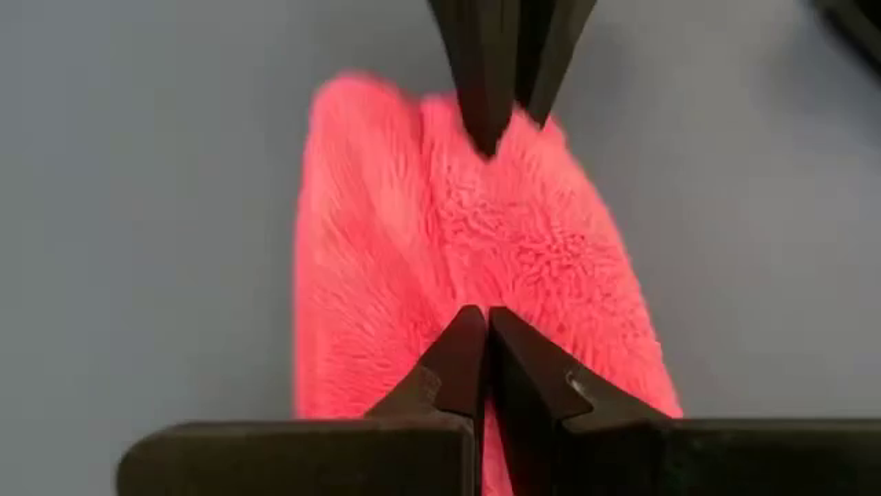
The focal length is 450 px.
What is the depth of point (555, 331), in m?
0.12
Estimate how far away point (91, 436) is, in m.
0.12
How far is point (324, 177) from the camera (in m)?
0.13
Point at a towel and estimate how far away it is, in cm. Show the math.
Pixel: (412, 236)
Endpoints: (294, 246), (622, 244)
Apparent span = √((622 - 294)² + (246 - 244)²) = 328 px
Actual span ≈ 9.4 cm
Distance = focal length × actual span / apparent span = 450 × 9.4 / 328 = 12.9 cm
